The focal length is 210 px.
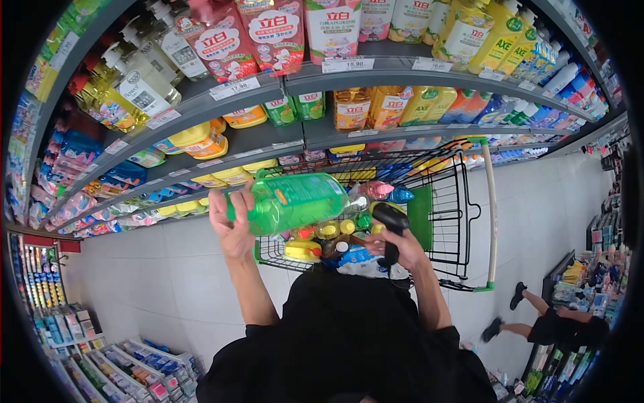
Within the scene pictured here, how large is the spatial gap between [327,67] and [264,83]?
12.5cm

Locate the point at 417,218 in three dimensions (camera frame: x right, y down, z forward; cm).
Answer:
(38.7, 8.4, 78.3)

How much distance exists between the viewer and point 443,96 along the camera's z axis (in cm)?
48.4

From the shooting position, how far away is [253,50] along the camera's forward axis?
27.9cm

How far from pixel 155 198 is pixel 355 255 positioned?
1.193m

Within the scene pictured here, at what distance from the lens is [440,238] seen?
1441 mm

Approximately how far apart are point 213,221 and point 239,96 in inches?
9.96

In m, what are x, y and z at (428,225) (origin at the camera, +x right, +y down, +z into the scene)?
(0.414, 0.108, 0.734)

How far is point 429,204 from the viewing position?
741 millimetres

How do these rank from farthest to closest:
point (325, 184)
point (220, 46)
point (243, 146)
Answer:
1. point (243, 146)
2. point (325, 184)
3. point (220, 46)

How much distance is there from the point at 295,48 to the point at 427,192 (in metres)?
0.693

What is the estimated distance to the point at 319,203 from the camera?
0.415 m

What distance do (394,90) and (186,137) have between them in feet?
2.025

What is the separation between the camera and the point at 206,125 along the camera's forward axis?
513mm

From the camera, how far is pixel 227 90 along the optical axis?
0.325 m

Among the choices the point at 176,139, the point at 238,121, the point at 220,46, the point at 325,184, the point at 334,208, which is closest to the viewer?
the point at 220,46

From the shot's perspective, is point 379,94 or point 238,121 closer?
point 379,94

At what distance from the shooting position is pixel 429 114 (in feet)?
1.925

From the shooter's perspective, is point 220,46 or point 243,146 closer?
point 220,46

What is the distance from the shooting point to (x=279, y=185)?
0.336 metres

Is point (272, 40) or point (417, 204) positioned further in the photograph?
point (417, 204)

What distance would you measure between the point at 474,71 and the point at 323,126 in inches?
21.22

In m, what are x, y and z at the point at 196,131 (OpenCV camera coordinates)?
(-0.364, -0.190, 0.492)
